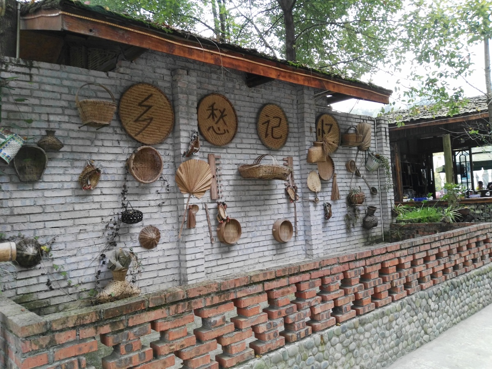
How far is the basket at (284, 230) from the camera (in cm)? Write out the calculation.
Opposite edges: (282, 218), (282, 242)
Actual size ≈ 32.1 cm
Apparent size = 242 - 218 = 24 px
Focal length ≈ 400 px
Depth = focal length × actual size / apparent size = 400 × 32.1 / 24 = 535.0 cm
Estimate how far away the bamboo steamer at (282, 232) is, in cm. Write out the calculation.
Opposite edges: (282, 218), (282, 243)
Actual size ≈ 32.2 cm
Apparent size = 243 - 218 = 25 px
Depth = focal length × actual size / apparent size = 400 × 32.2 / 25 = 515.2 cm
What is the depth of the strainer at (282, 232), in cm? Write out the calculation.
Opposite edges: (282, 218), (282, 242)
Actual size ≈ 32.2 cm
Apparent size = 242 - 218 = 24 px
Depth = focal length × actual size / apparent size = 400 × 32.2 / 24 = 536.7 cm
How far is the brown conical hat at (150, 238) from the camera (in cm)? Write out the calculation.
Opposite edges: (149, 225), (149, 249)
Actual size ≈ 24.8 cm
Apparent size = 249 - 225 = 24 px
Depth = focal length × actual size / apparent size = 400 × 24.8 / 24 = 413.3 cm
